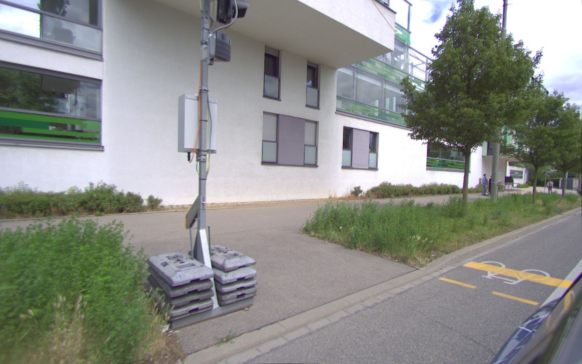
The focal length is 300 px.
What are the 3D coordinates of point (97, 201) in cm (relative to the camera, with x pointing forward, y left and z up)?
(825, 521, -62)

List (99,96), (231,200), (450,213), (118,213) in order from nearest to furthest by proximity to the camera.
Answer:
(118,213)
(99,96)
(450,213)
(231,200)

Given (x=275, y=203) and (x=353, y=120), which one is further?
(x=353, y=120)

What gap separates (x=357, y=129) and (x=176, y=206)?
1124 centimetres

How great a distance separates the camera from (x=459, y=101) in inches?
385

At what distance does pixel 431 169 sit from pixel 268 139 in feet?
51.9

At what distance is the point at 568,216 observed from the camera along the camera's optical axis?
13221mm

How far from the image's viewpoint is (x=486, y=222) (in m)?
9.09

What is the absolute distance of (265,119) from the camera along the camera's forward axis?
13.6 metres

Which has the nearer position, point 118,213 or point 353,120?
point 118,213

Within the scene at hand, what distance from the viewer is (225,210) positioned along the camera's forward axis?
33.0ft

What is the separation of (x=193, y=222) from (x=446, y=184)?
854 inches

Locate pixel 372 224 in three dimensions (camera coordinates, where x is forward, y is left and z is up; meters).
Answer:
(7.01, -1.99, -1.04)

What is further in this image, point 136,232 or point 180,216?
point 180,216

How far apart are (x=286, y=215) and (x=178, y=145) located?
15.5 feet

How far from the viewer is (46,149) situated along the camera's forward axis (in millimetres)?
8596

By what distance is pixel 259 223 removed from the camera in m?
8.10

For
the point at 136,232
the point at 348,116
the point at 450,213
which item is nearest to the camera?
the point at 136,232

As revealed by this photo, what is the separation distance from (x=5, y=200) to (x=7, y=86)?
36.2ft

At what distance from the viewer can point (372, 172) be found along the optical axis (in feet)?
61.5

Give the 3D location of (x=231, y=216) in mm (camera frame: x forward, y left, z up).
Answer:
(9167, 1686, -1102)

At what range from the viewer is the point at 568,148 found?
652 inches

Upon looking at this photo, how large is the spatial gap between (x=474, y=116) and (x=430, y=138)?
2942 millimetres
